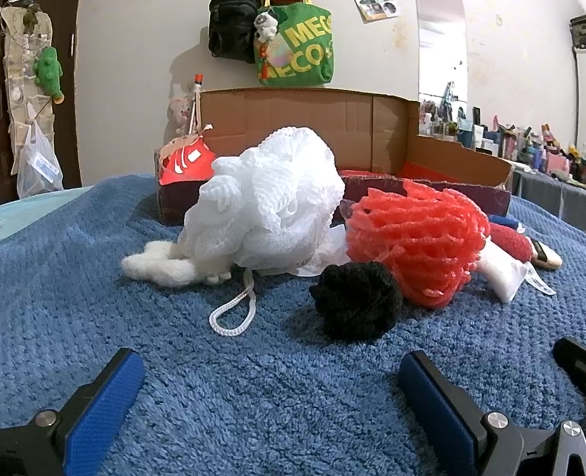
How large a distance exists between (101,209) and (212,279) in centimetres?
22.6

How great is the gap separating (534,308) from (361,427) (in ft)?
0.46

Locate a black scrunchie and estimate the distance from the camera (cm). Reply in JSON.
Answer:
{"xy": [355, 300], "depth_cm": 11.9}

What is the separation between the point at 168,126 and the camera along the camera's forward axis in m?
1.31

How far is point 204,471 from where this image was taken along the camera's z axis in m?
0.07

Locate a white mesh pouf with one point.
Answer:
[272, 205]

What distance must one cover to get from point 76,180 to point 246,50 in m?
1.06

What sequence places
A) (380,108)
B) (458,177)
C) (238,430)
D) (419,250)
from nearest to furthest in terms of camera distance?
(238,430), (419,250), (458,177), (380,108)

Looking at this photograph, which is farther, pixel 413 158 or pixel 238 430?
pixel 413 158

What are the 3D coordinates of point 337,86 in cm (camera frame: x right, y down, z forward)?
(21.3, -69.3, 128.8)

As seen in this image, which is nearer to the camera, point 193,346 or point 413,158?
point 193,346

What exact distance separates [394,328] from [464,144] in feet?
4.57

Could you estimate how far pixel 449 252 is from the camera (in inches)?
5.18

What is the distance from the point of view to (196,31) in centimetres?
115.1

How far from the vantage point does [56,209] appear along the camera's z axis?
325mm

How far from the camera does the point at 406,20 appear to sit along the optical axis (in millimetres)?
1166

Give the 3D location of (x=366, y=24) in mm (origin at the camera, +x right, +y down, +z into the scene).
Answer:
(361, -1004, 1178)

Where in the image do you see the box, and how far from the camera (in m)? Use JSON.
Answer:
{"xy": [365, 129], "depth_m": 0.485}

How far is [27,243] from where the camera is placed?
0.21m

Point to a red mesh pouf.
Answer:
(417, 240)

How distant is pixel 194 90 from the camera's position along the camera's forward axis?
116.6 centimetres
